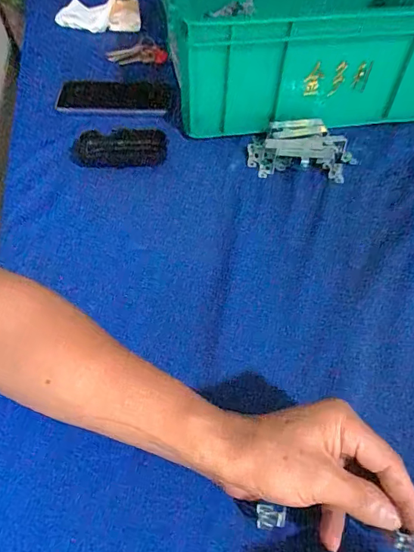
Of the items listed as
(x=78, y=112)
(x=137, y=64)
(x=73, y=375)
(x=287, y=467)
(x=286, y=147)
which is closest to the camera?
(x=287, y=467)

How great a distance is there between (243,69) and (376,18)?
15.3cm

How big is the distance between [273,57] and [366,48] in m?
0.109

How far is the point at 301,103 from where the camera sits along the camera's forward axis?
23.00 inches

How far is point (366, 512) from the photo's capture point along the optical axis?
10.26 inches

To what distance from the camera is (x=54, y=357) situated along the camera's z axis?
313mm

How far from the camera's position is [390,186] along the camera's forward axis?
560 mm

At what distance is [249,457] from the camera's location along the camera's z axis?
265 mm

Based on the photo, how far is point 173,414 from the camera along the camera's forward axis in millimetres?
290

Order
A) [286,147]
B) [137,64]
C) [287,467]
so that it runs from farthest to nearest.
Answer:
[137,64] → [286,147] → [287,467]

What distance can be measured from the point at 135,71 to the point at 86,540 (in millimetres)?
687

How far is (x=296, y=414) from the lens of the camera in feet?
0.921

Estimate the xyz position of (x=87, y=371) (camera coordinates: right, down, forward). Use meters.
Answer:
(-0.089, 0.071, 0.309)

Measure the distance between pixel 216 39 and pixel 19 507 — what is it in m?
0.492

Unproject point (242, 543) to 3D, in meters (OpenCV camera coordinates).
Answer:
(0.026, 0.193, 0.298)

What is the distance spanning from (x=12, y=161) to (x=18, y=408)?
40.9 centimetres

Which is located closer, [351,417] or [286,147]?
[351,417]

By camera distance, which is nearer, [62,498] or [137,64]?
[62,498]

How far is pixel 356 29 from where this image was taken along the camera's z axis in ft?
1.634

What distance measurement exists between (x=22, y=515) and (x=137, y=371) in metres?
0.144

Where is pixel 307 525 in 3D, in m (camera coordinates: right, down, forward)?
(0.071, 0.176, 0.293)

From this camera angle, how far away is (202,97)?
1.972 ft

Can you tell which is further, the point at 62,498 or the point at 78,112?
the point at 78,112
